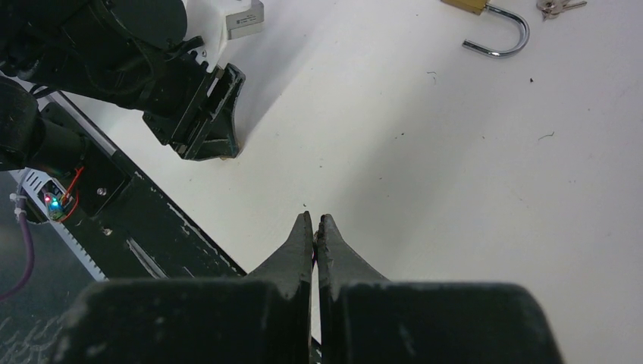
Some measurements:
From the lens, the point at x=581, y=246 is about 30.1 centimeters away.
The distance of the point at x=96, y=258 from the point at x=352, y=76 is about 38.4 centimeters.
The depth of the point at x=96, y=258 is 40.1 centimeters.
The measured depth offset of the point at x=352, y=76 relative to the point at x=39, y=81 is 18.0 centimeters.
